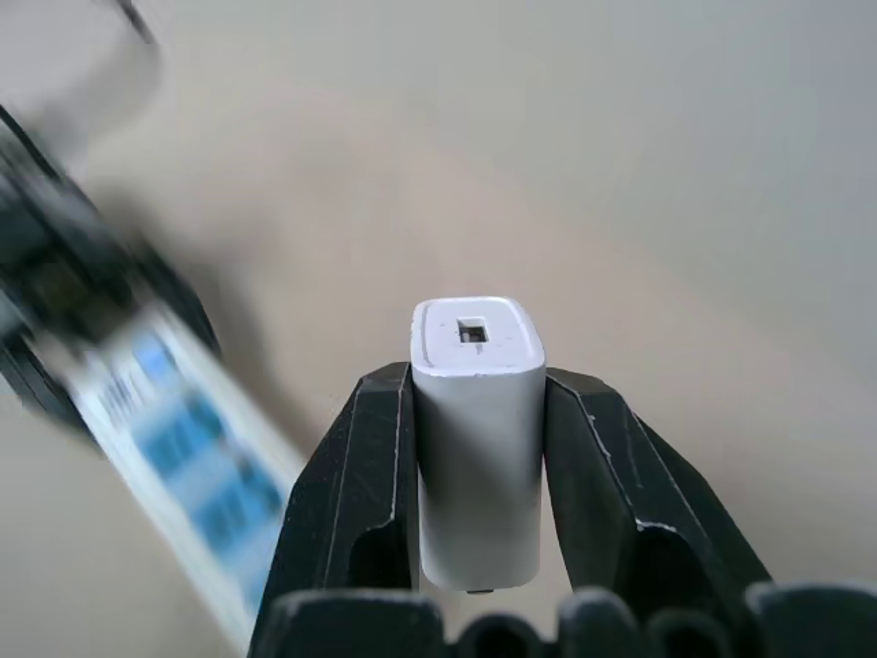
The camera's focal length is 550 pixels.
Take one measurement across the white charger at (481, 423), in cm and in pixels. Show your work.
True size ≈ 5.3 cm
Edges: (475, 298), (490, 588)
Apparent size = √((490 - 475)² + (588 - 298)²) = 290 px
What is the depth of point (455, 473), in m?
0.089
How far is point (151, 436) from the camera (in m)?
0.244
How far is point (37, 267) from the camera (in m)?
0.252
